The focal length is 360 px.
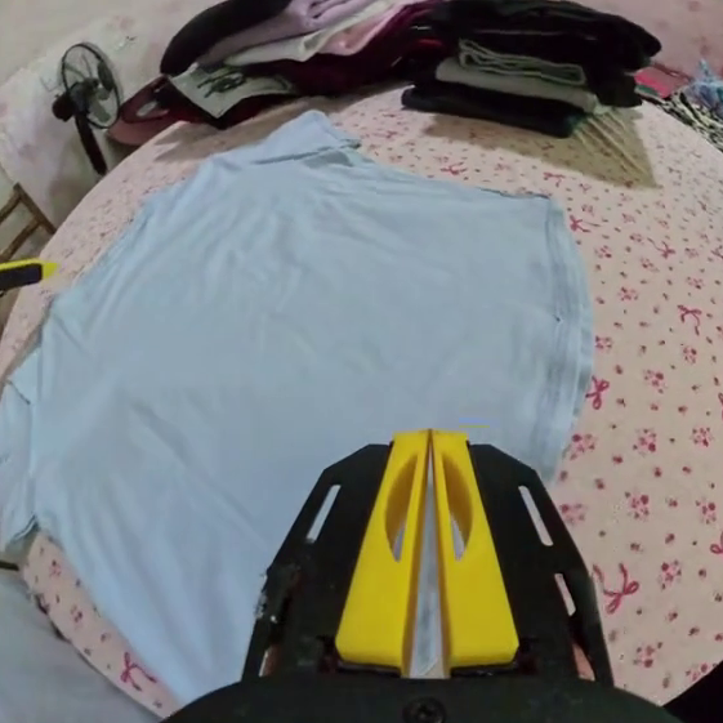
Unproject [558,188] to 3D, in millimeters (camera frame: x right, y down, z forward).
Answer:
(215, -211, 361)

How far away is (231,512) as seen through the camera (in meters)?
0.220

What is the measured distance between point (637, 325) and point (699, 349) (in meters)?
0.063

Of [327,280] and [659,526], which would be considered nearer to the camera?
[659,526]

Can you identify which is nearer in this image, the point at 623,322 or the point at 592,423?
the point at 592,423

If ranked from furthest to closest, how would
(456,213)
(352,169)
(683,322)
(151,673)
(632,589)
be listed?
(352,169) > (456,213) > (683,322) > (151,673) > (632,589)

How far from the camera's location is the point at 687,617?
12.1 centimetres

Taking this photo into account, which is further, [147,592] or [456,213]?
[456,213]

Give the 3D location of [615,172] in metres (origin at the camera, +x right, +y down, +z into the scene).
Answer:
(0.318, -0.274, 0.379)

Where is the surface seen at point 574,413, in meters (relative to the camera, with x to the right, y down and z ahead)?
(0.140, 0.029, 0.209)

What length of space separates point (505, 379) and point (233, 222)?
35.4 centimetres

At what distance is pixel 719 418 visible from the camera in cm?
18.6

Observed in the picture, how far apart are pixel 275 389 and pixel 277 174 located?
1.120ft

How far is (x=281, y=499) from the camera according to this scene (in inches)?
8.60

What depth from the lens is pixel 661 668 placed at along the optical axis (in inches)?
4.30

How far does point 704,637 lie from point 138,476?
42.6cm

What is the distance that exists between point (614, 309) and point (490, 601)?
0.288 m

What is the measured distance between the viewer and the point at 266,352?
0.939 ft

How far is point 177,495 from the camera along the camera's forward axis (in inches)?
9.27

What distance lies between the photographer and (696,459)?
175 millimetres

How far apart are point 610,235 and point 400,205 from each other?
21.8cm

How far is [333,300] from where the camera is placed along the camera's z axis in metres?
0.302

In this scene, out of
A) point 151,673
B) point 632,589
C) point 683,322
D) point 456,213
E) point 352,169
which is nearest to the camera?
point 632,589
